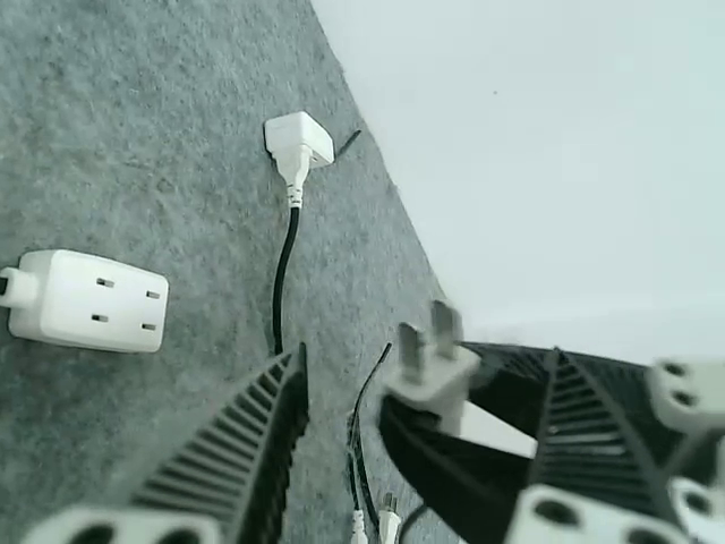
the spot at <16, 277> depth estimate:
5.9in.
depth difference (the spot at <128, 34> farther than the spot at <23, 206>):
2.2in.
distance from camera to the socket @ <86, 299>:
6.5in.
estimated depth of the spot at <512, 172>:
21.2in.
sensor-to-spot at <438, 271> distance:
27.6in.
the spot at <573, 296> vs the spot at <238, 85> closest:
The spot at <238, 85>.
